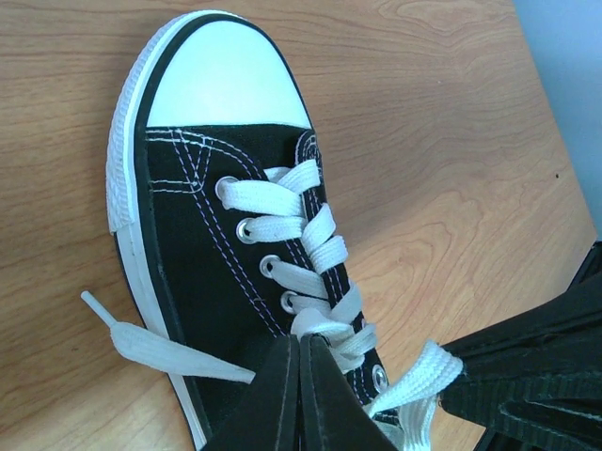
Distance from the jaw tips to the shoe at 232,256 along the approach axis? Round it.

It's 5 centimetres.

